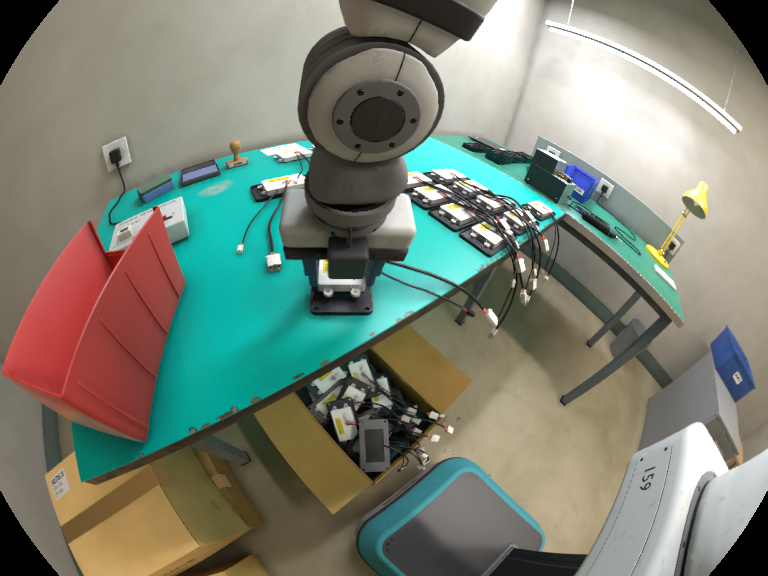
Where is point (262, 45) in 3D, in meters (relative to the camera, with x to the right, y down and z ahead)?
(-0.358, -0.714, 0.472)

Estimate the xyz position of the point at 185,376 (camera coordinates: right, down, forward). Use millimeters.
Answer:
(-216, 96, 216)

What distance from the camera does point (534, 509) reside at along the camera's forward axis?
2.192 feet

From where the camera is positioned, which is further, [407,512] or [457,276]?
[407,512]

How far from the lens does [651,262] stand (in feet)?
2.324

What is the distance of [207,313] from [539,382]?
1.389 metres

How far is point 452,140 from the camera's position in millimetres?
1122

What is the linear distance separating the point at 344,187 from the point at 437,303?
0.264m

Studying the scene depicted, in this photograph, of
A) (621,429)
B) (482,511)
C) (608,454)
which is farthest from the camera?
(621,429)

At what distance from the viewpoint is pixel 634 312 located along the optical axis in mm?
1269

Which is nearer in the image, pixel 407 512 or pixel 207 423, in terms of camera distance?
pixel 207 423

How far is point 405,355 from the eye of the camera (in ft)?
2.631

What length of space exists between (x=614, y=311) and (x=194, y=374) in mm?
2260

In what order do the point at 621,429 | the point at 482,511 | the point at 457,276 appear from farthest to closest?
1. the point at 621,429
2. the point at 482,511
3. the point at 457,276

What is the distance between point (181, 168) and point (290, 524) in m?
1.202

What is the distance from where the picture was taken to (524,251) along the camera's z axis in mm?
1900

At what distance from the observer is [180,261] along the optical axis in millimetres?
325

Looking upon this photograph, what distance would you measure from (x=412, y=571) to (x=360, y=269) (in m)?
0.740

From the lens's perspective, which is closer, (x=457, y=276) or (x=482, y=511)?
(x=457, y=276)

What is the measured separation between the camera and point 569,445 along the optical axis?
871mm

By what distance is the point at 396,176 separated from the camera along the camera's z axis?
0.476ft

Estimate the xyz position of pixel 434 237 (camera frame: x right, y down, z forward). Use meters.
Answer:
(0.091, -0.091, 0.460)

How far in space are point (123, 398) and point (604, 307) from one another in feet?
7.577
